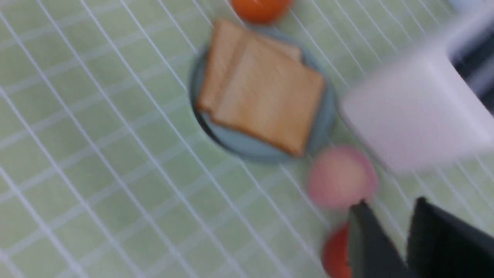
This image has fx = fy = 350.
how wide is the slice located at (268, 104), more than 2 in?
yes

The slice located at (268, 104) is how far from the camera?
roughly 16.3 in

